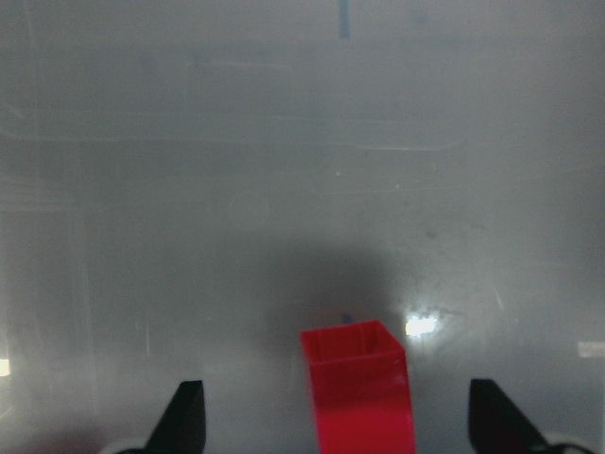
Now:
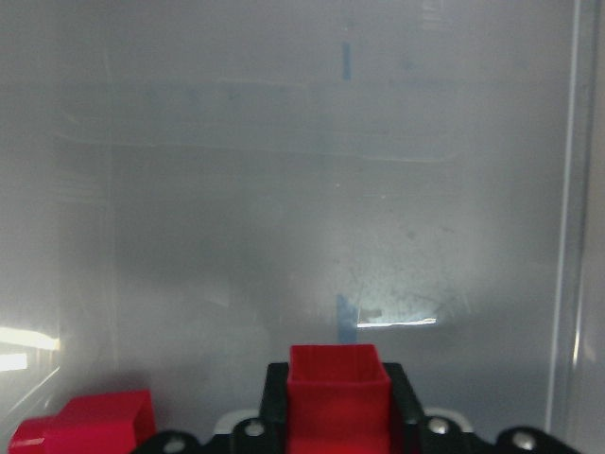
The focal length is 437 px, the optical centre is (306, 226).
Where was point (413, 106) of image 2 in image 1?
[429, 70]
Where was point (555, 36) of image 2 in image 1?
out of view
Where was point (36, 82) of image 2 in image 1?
out of view
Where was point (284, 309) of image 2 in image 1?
[276, 337]
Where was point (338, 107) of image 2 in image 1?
[336, 73]
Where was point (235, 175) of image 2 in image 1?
[206, 165]
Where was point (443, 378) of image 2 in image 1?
hidden
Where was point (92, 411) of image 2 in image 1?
out of view
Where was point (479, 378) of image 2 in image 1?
[522, 408]
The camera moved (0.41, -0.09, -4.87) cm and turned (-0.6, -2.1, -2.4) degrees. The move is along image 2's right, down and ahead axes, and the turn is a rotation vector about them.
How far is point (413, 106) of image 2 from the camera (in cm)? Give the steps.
In image 1: (429, 70)
Lens distortion: small
Corrected for the turn = (429, 70) rotated by (0.6, 2.1, 2.4) degrees = (454, 69)
Parallax in x = 454 - 413 = 41 px
Pixels from centre = 454 - 306 = 148 px
Depth = (focal length × move right - pixels from centre × move ahead) / parallax = (437 × 0.41 - 148 × (-4.87)) / 41 = (179.17 - (-720.76)) / 41 = 899.93 / 41 = 21.9 cm
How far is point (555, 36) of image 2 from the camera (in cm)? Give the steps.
In image 1: out of view, so can't triangulate
Depth by eye ≈ 22.2 cm
